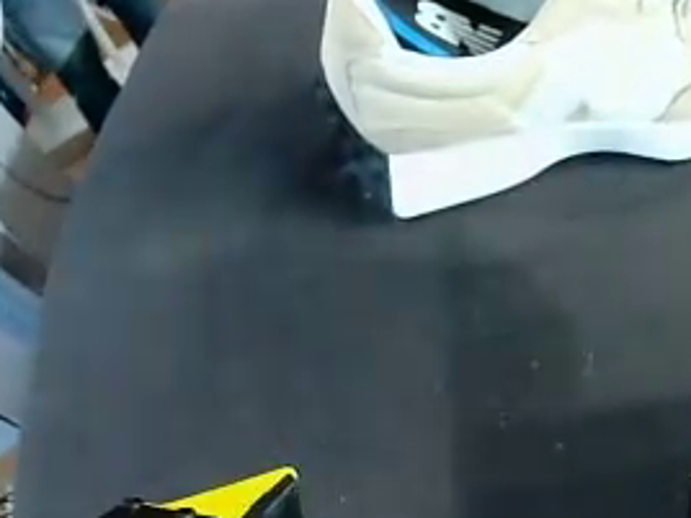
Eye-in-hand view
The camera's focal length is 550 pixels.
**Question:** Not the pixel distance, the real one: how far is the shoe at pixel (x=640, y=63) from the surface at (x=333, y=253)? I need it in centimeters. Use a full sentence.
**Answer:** Measured in 3D, the distance from the shoe at pixel (x=640, y=63) to the surface at (x=333, y=253) is 18.5 centimetres.

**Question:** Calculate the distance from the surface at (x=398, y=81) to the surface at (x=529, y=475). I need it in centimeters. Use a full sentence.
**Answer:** The Euclidean distance from the surface at (x=398, y=81) to the surface at (x=529, y=475) measures 17.8 centimetres.

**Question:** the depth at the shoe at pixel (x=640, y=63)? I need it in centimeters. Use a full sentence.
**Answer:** The distance from the camera to the shoe at pixel (x=640, y=63) is 21.5 centimetres.

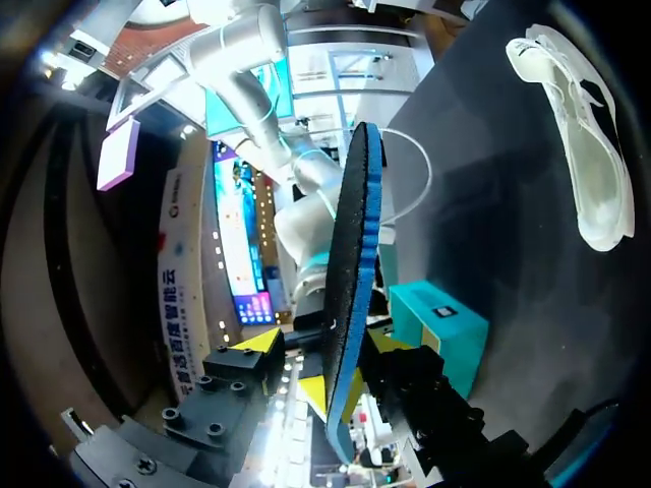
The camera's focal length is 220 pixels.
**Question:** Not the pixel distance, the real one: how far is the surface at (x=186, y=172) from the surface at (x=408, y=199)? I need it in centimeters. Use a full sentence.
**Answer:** Measured in 3D, the distance from the surface at (x=186, y=172) to the surface at (x=408, y=199) is 543.2 centimetres.

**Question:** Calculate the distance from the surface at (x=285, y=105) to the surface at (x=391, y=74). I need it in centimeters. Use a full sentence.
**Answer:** The Euclidean distance from the surface at (x=285, y=105) to the surface at (x=391, y=74) measures 169.8 centimetres.

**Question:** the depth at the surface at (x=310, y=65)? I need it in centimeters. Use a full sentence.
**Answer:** The distance from the camera to the surface at (x=310, y=65) is 244.7 centimetres.

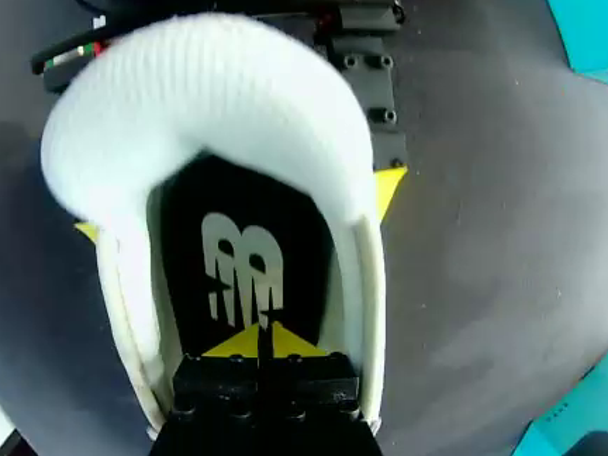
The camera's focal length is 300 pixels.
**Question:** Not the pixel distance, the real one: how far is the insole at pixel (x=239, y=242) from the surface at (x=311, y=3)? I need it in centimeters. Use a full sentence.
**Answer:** Measured in 3D, the distance from the insole at pixel (x=239, y=242) to the surface at (x=311, y=3) is 8.4 centimetres.

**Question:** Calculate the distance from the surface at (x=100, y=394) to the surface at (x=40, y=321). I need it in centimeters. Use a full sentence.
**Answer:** The Euclidean distance from the surface at (x=100, y=394) to the surface at (x=40, y=321) measures 7.3 centimetres.

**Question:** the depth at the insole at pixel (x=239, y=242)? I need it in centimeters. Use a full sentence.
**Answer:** The distance from the camera to the insole at pixel (x=239, y=242) is 10.2 centimetres.

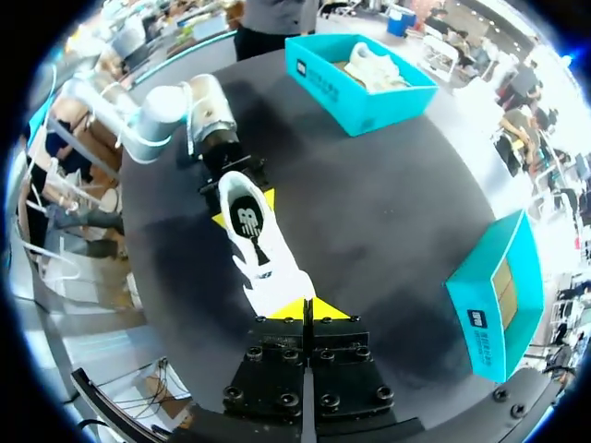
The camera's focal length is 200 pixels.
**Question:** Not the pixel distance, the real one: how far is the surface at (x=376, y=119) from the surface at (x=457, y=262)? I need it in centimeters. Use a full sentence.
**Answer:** Measured in 3D, the distance from the surface at (x=376, y=119) to the surface at (x=457, y=262) is 39.9 centimetres.

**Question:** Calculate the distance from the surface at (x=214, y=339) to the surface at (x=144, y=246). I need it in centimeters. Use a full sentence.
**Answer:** The Euclidean distance from the surface at (x=214, y=339) to the surface at (x=144, y=246) measures 27.4 centimetres.

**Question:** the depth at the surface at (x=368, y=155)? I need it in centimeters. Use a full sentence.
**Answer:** The distance from the camera to the surface at (x=368, y=155) is 42.3 centimetres.

